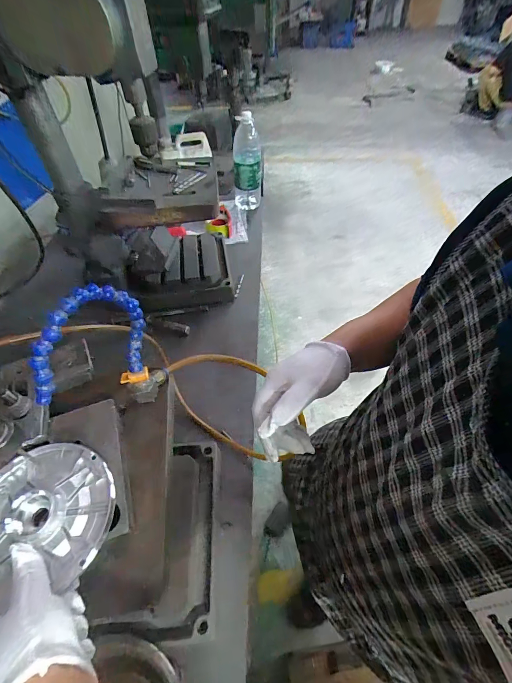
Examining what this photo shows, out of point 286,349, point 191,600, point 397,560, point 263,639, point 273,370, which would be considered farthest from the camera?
point 286,349

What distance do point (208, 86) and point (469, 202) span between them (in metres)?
1.787

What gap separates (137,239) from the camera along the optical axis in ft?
2.982

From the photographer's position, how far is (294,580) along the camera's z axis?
1076mm

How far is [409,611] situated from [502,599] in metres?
0.091

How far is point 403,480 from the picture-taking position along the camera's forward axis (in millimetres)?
246

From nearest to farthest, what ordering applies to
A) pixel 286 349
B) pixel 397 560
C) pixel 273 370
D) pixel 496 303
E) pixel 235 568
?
pixel 496 303 → pixel 397 560 → pixel 273 370 → pixel 235 568 → pixel 286 349

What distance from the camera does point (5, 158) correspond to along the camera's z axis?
1.117 meters

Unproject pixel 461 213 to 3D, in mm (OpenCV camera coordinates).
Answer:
(1331, -833, 2086)

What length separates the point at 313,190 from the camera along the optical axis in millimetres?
2629

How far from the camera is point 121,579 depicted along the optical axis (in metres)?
0.305

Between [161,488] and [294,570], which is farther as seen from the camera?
[294,570]

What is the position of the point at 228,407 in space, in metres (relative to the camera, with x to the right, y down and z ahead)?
(-0.068, 0.161, 0.786)

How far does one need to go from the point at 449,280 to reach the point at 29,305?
1.151 m

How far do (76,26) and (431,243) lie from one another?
7.010ft

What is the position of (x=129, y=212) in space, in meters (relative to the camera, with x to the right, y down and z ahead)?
(-0.285, -0.291, 0.723)

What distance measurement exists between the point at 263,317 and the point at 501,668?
1.657 metres

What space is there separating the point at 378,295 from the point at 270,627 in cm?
168.5

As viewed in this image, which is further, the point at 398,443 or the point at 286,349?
the point at 286,349

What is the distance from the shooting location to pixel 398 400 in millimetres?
278

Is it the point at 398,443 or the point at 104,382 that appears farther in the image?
the point at 104,382

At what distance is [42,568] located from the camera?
0.270m

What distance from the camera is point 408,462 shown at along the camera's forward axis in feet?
0.807
